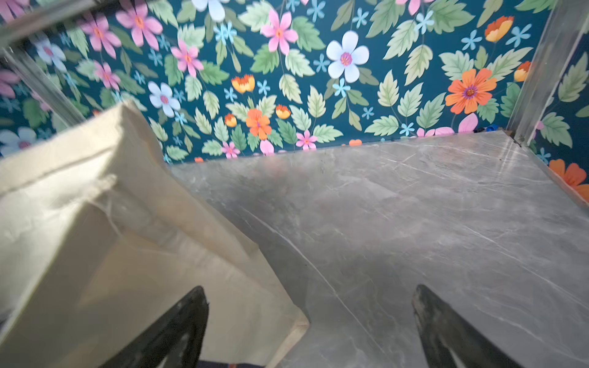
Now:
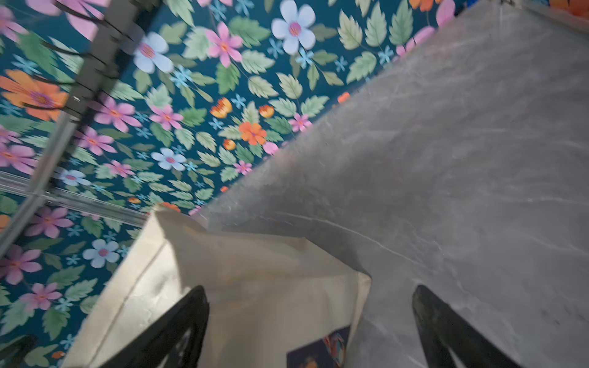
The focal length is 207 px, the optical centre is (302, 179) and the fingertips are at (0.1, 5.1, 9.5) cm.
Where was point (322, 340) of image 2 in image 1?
[228, 364]
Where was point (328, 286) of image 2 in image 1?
[265, 304]
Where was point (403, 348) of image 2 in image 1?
out of view
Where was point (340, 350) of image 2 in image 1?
out of view
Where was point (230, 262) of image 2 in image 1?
[177, 200]
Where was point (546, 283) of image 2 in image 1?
out of view
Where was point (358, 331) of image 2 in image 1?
out of view
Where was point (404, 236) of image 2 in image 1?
[362, 295]
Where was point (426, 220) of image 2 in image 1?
[391, 290]
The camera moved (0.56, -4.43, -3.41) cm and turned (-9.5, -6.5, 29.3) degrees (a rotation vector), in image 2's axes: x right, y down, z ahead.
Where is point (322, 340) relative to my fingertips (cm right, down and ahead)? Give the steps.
Same point in image 1: (228, 364)
Lens distortion: small, but non-square pixels can throw off triangulation
Depth by eye ≈ 23.1 cm
Right of the camera ≈ 2.3 cm
Down from the camera ≈ 16.8 cm
From the fingertips = (right, down, depth) − fingertips = (2.3, 16.8, 23.1) − (0.1, 5.1, 9.5) = (2.2, 11.7, 13.6) cm
Between the fingers? no
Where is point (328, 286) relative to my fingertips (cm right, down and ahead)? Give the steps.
Same point in image 1: (265, 304)
Lens distortion: small, but non-square pixels can throw off triangulation
Depth by eye ≈ 25.1 cm
Right of the camera ≈ 3.2 cm
Down from the camera ≈ 12.1 cm
From the fingertips = (right, down, depth) − fingertips = (3.2, 12.1, 25.1) − (0.1, 5.1, 9.5) = (3.1, 7.0, 15.6) cm
Between the fingers? no
